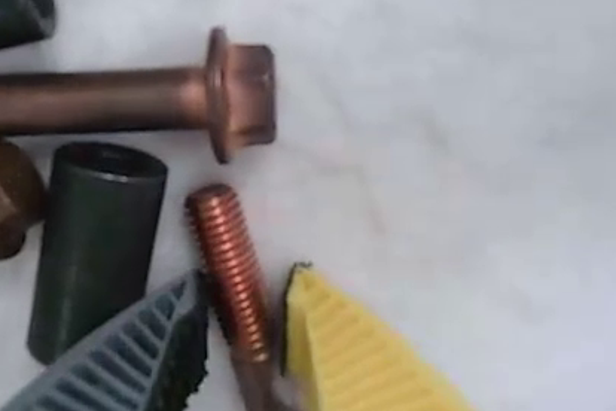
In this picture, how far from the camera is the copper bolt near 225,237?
About 11.3 centimeters.

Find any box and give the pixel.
No box in view, so I can't say.

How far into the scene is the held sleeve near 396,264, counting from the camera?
No held sleeve in view, so I can't say.

